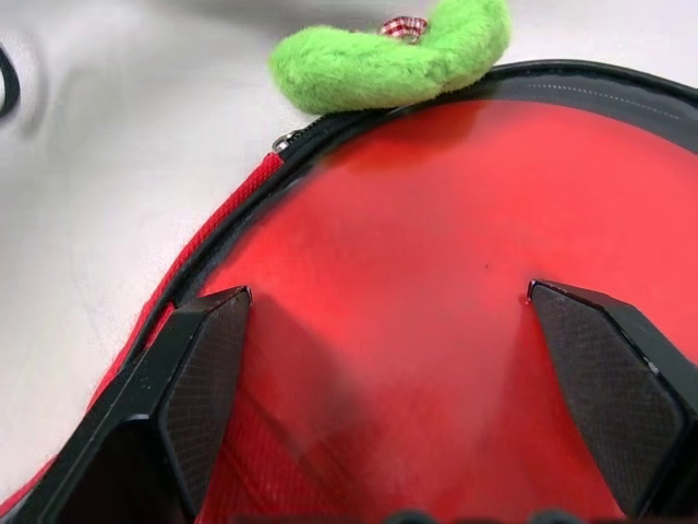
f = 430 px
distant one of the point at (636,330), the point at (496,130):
The point at (496,130)
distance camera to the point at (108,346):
11.6 cm
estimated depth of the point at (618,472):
7.0 cm
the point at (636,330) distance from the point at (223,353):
7.3 cm
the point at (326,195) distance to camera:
11.9 cm
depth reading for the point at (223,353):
8.3 cm
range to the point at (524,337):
10.1 cm
